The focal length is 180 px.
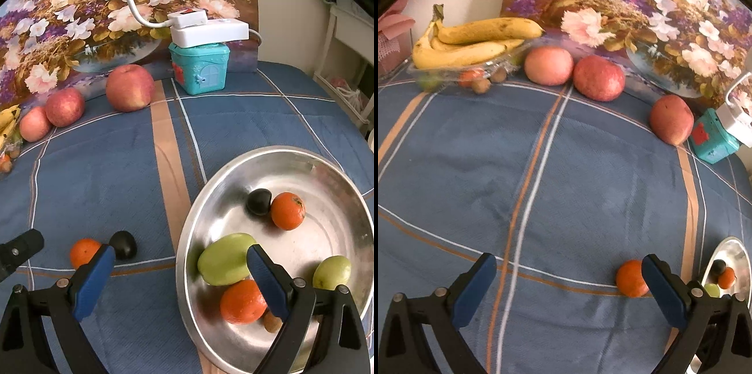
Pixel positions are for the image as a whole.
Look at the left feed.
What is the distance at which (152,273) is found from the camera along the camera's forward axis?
14.4cm

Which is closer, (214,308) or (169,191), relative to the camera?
(214,308)

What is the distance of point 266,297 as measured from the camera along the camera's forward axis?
73 mm

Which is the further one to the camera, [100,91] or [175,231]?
[100,91]

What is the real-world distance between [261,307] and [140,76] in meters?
0.294

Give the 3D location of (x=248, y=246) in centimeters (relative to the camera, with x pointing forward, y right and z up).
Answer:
(12.2, 4.7, -4.4)

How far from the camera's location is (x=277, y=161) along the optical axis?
0.168m

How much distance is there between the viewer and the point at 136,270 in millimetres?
145

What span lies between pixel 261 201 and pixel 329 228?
10.3 cm

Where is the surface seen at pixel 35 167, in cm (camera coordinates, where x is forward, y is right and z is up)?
(20.9, -24.7, 3.7)

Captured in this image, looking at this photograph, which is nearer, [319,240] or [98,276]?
[98,276]

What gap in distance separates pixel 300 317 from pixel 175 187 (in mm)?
155

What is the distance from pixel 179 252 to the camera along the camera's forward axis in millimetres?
124

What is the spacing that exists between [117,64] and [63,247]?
0.310 metres

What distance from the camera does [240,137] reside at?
0.668ft

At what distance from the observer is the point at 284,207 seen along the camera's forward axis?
0.459 ft

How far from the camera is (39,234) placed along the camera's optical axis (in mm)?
101
